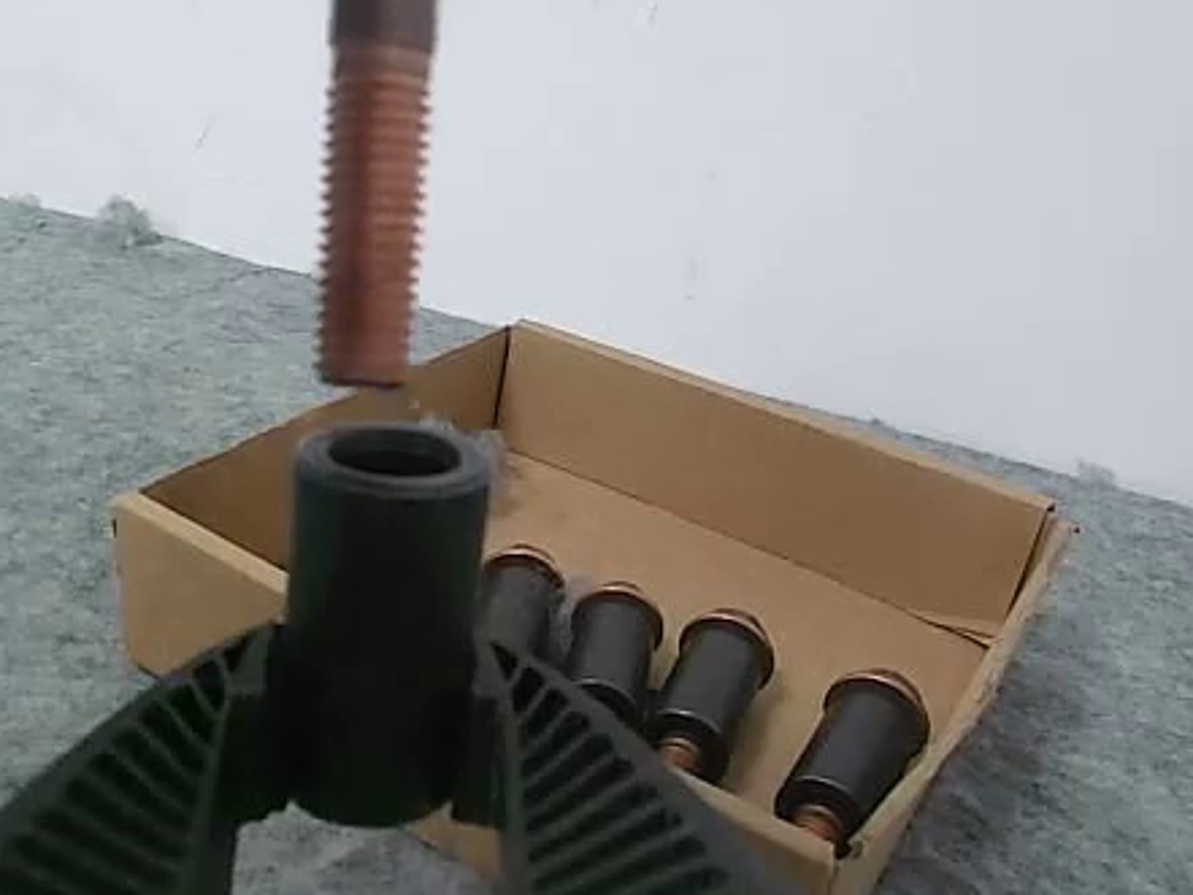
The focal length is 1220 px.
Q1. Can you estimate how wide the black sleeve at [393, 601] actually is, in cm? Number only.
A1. 1.8

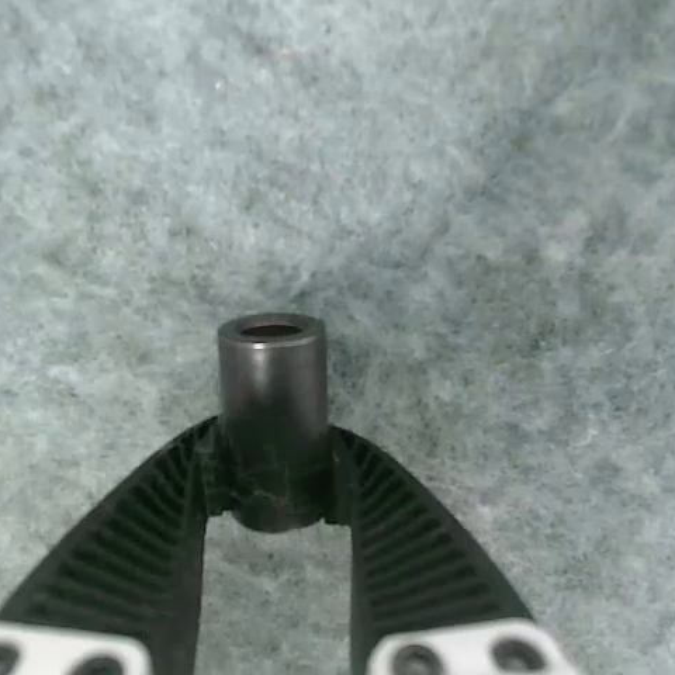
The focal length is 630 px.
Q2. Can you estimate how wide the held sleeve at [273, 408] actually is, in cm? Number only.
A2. 1.9

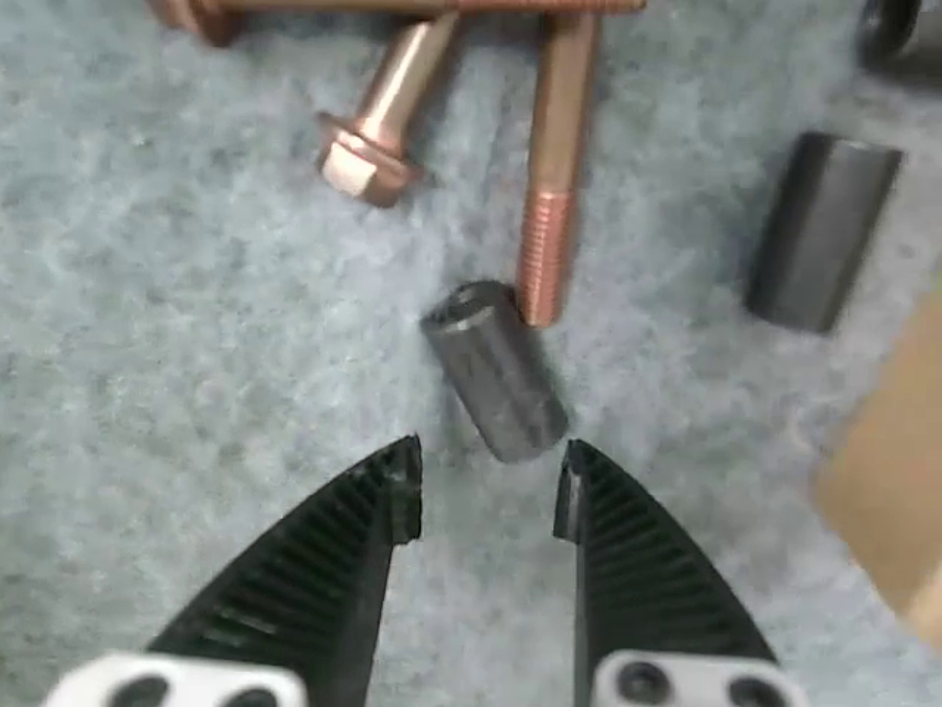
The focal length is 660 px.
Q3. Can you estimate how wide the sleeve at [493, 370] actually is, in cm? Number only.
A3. 2.0

